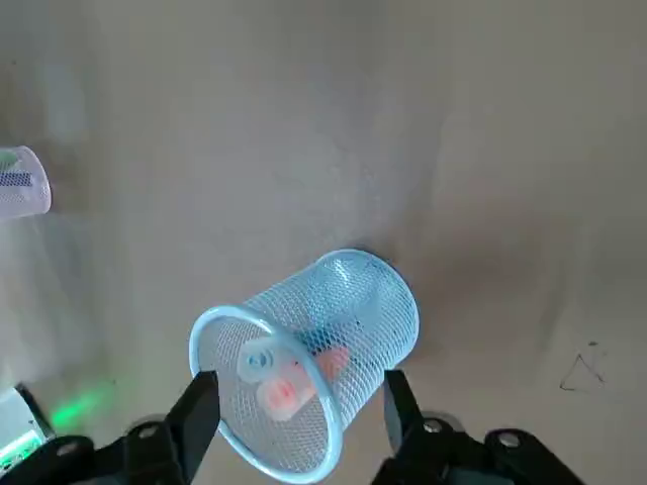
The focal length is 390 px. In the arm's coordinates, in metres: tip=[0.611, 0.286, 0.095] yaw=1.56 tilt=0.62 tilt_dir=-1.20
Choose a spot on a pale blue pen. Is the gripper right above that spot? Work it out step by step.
Pale blue pen: pixel (258, 362)
Spot straight below the gripper: (303, 381)
Offset right in the picture ~ -0.013 m
Offset up in the picture ~ 0.011 m
Picture right, in the arm's axes = (cos(yaw), sin(yaw)) = (cos(1.56), sin(1.56)) = (0.011, 1.000)
Picture up, in the arm's axes = (-sin(yaw), cos(yaw)) = (-1.000, 0.011)
Move = offset right * picture right + offset up * picture up = -0.013 * (0.011, 1.000) + 0.011 * (-1.000, 0.011) = (-0.011, -0.013) m
Goal = tip + move = (0.611, 0.286) + (-0.011, -0.013) = (0.600, 0.273) m
Length of the move = sqrt((-0.011)**2 + (-0.013)**2) = 0.017 m
Lined up (within 0.02 m)? 0.017 < 0.02, so yes
